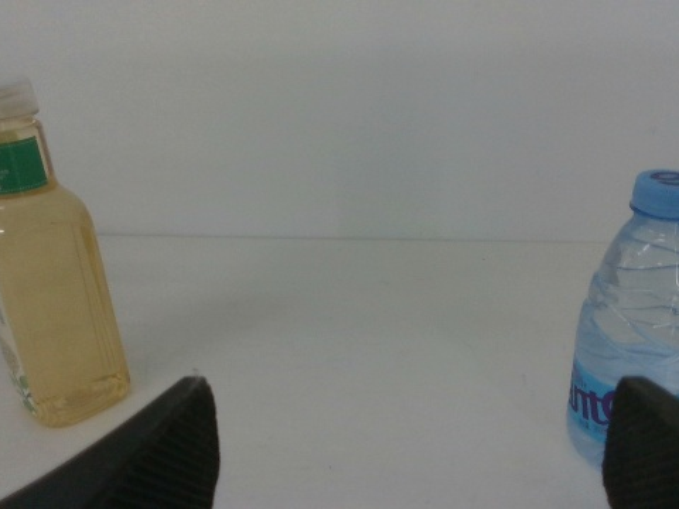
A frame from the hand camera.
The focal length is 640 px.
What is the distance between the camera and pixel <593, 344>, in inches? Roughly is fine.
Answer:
12
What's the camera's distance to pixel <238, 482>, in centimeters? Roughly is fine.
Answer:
35
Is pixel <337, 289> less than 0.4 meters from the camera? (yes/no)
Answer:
No
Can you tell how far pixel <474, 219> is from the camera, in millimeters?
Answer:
630
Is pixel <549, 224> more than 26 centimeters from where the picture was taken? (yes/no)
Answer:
Yes
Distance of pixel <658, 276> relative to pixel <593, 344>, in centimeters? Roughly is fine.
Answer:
5
